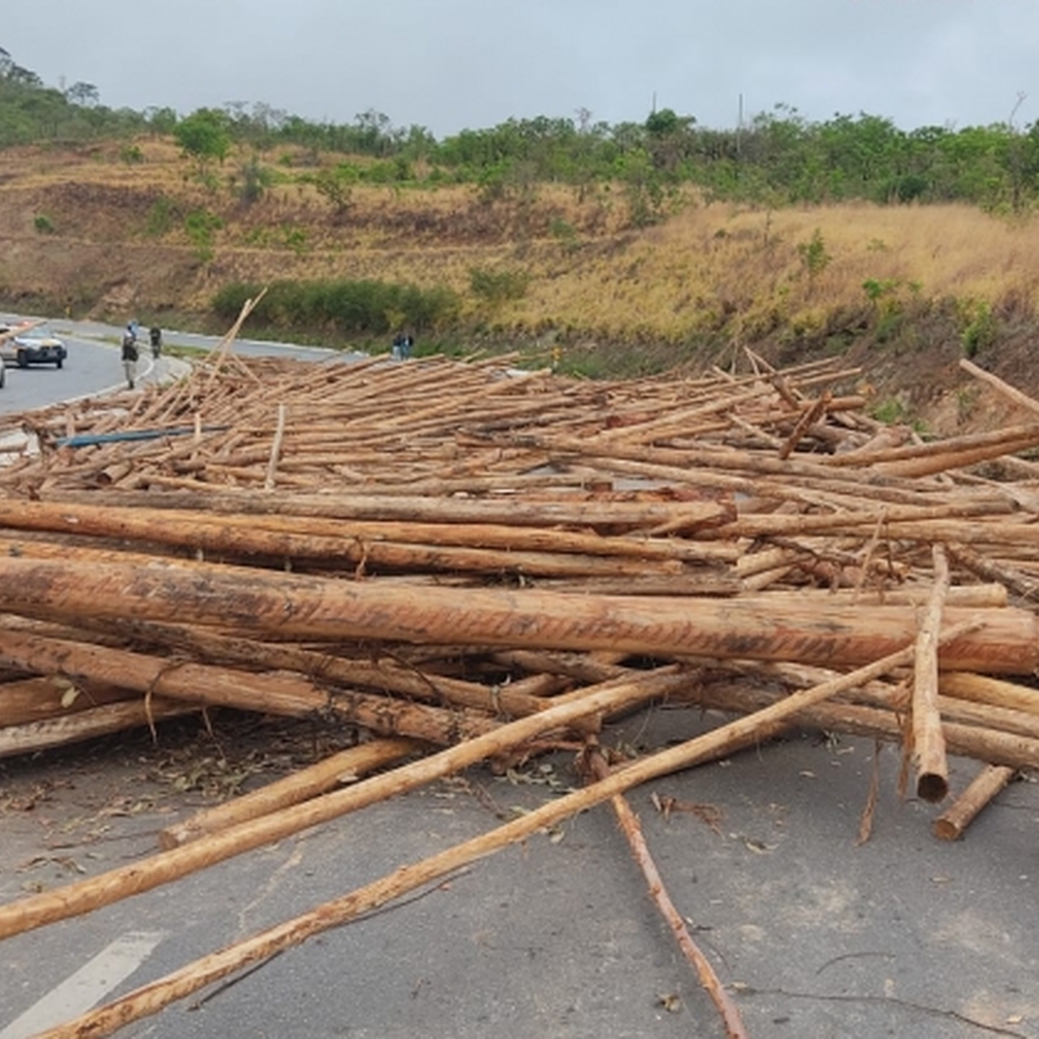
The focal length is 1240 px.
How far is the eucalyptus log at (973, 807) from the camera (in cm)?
449.6
